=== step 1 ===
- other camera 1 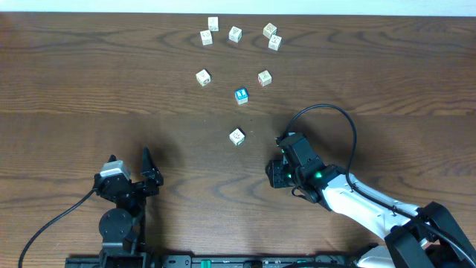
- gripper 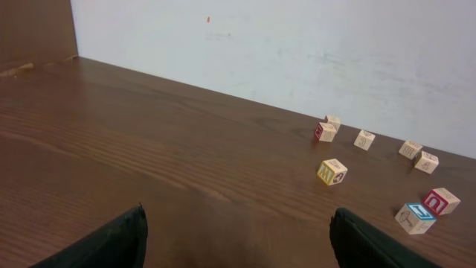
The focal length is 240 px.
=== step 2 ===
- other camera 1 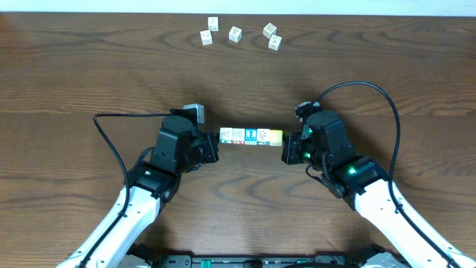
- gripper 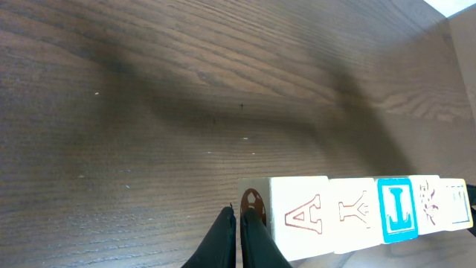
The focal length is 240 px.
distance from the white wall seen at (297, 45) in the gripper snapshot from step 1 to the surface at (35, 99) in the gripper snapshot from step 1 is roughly 53.6 centimeters
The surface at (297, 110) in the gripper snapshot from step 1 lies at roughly 61.6 centimeters from the camera.
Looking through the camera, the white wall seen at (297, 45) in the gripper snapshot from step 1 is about 54.0 centimeters away.
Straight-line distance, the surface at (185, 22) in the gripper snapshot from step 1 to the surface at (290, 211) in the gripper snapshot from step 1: 47.9 centimeters.
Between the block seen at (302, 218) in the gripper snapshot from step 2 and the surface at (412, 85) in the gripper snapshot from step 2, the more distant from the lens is the surface at (412, 85) in the gripper snapshot from step 2.
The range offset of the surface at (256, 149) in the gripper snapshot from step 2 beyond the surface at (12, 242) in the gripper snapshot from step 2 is 11.2 centimeters.
